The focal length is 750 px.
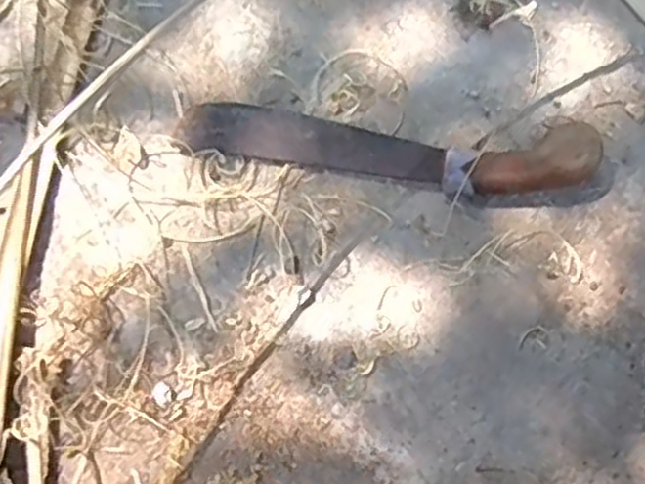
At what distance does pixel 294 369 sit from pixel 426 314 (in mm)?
135

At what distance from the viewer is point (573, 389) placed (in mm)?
678

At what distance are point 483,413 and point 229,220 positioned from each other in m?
0.306

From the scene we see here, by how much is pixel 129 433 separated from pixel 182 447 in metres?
0.050

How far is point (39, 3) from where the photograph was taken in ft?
2.531

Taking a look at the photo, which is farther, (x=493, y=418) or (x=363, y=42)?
(x=363, y=42)

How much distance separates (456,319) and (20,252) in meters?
0.423

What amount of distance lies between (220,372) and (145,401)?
2.83 inches

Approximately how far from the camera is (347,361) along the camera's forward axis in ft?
2.294

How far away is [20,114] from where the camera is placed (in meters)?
0.777

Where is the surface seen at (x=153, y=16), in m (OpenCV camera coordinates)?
(-0.166, -0.226, 0.791)

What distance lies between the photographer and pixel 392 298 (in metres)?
0.705

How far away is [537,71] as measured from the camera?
2.438 feet

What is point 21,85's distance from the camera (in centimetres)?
77.8

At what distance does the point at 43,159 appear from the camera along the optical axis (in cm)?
76.5

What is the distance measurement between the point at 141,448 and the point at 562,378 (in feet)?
1.308

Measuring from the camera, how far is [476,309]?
69.8cm

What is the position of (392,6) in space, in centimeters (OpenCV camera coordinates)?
(7.5, -24.1, 77.8)

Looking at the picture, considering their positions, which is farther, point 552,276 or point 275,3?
point 275,3

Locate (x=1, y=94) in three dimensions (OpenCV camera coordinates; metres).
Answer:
(-0.309, -0.142, 0.781)
